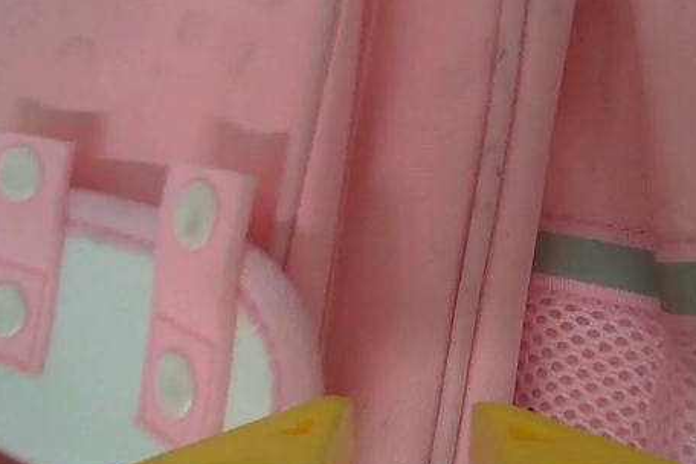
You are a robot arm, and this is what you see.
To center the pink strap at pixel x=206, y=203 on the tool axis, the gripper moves 0.039 m left and 0.022 m up.
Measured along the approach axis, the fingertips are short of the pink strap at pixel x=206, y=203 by 0.033 m.
